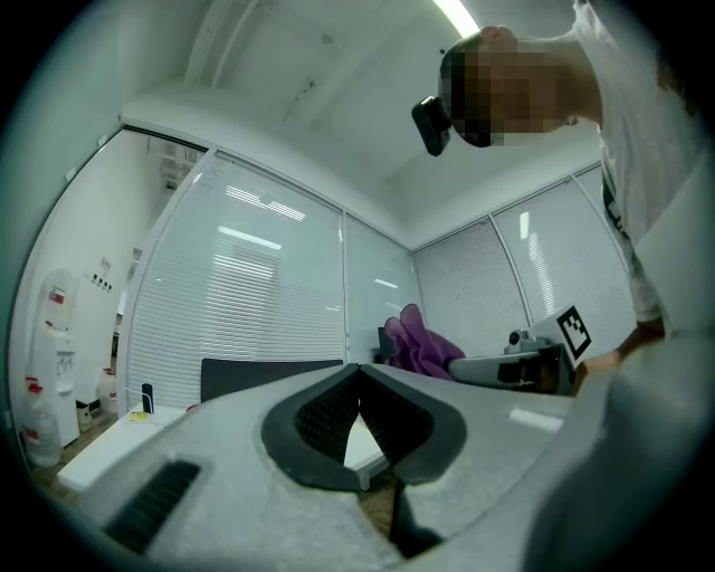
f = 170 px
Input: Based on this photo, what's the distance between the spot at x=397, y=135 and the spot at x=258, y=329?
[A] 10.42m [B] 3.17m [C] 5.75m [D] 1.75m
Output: B
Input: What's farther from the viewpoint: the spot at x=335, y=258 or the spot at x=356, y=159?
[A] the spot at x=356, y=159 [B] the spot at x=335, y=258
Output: A
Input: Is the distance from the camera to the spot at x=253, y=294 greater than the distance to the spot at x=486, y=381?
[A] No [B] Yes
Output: B
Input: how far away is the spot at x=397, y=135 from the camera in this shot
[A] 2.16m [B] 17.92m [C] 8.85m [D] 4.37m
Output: A
